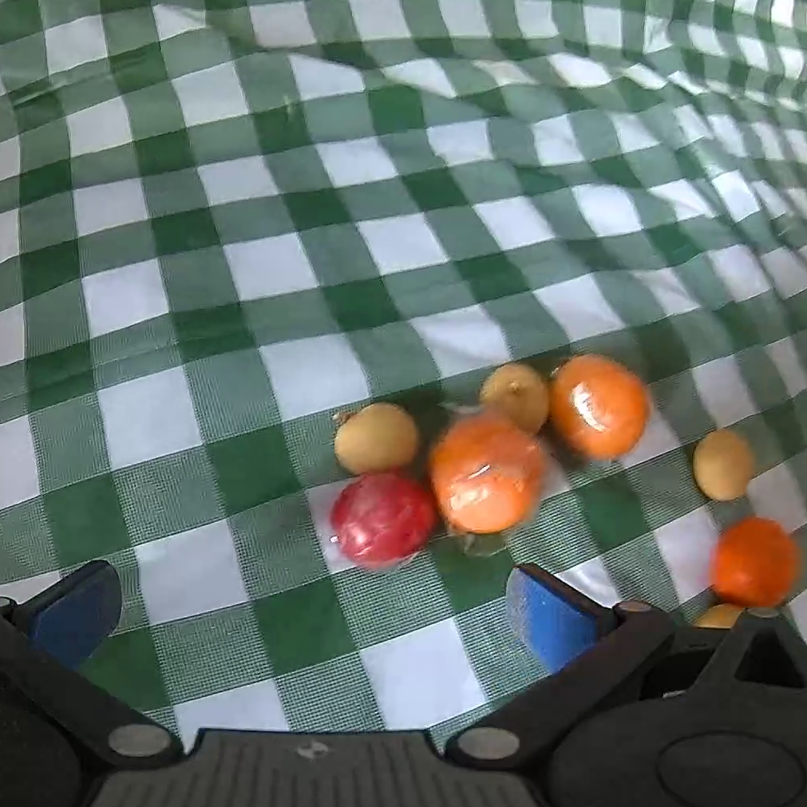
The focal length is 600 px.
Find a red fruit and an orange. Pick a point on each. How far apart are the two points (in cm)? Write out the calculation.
Red fruit: pixel (381, 516), depth ≈ 17.7 cm
Orange: pixel (487, 469), depth ≈ 17.6 cm
Gap across the image ≈ 3.5 cm
Depth gap = 17.7 - 17.6 = 0.1 cm
Distance = √(gap across the image² + depth gap²) = √(3.5² + 0.1²) = 3.5 cm
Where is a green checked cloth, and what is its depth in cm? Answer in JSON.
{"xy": [75, 195], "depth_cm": 24.9}
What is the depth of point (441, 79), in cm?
28.6
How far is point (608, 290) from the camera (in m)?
0.242
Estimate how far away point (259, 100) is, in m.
0.267
